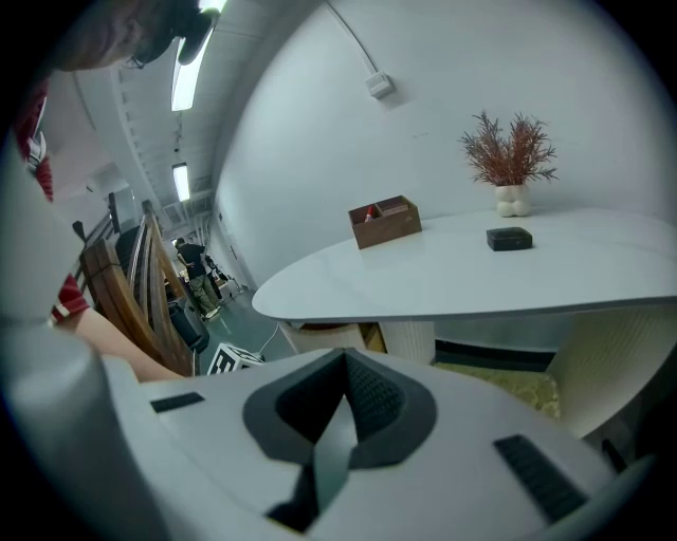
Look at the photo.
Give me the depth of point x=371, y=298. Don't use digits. Twenty centimetres.
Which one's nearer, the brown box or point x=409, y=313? Point x=409, y=313.
